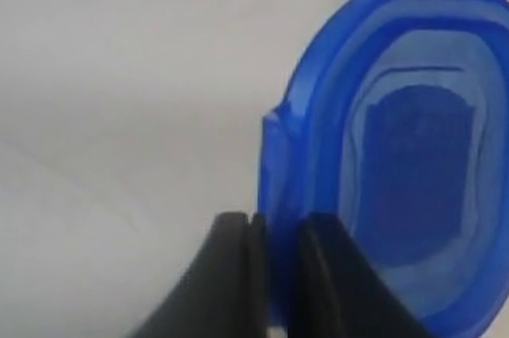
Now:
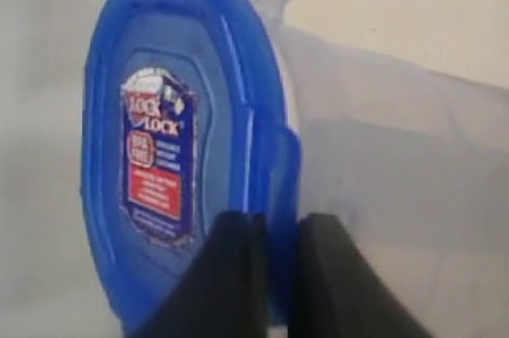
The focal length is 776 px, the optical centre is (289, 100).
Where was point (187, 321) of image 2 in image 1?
on the gripper
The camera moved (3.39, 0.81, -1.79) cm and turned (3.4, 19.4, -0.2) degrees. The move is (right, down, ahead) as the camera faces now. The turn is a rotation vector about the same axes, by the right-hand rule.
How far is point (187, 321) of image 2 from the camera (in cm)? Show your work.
In image 1: it moves with the camera, so can't triangulate
Depth by eye ≈ 8.5 cm
